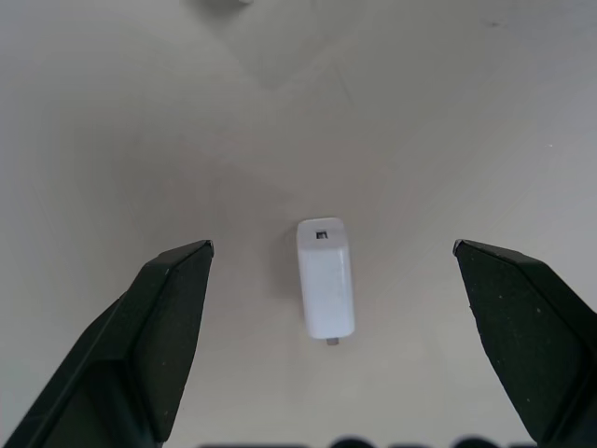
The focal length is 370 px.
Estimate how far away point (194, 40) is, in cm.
14.6
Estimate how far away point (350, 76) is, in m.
0.151
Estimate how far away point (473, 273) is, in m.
0.095
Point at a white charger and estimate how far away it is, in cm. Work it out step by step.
Pixel: (326, 276)
Opposite edges: (300, 283), (351, 278)
Size in the image = sqrt((351 - 300)**2 + (283 - 278)**2) = 51 px
Physical size ~ 2.2 cm
Depth = focal length * physical size / size in the image = 370 * 2.2 / 51 = 16.0 cm
